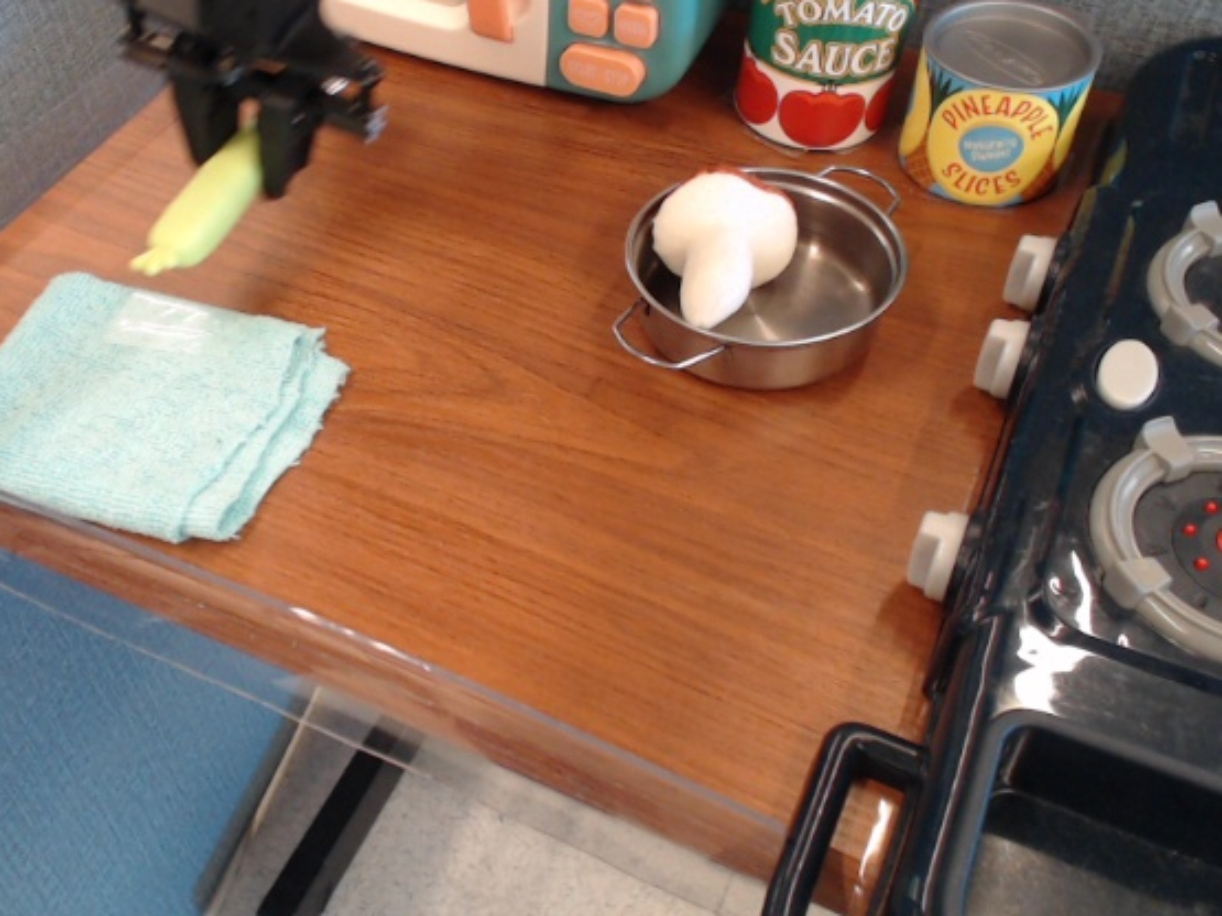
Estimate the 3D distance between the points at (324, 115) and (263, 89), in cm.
2.4
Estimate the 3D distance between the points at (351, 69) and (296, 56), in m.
0.020
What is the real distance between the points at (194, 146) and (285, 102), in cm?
5.2
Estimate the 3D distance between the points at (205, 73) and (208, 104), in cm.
1.3
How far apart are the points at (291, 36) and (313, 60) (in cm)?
1.5
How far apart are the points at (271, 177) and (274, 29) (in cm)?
6.3
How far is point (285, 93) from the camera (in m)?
0.474
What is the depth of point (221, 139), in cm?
51.3
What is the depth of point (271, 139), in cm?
48.7
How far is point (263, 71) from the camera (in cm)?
48.6
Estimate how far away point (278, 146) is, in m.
0.488
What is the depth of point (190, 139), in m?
0.503
